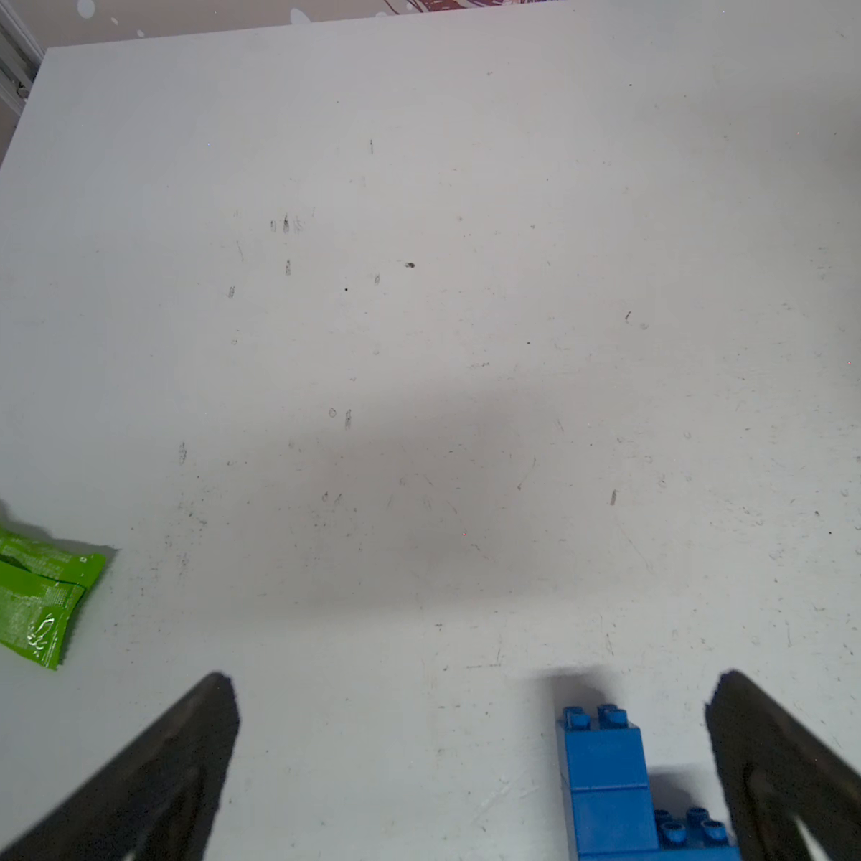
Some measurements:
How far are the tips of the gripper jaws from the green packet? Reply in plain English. From the fingertips, the distance to the green packet comes to 0.280 m.
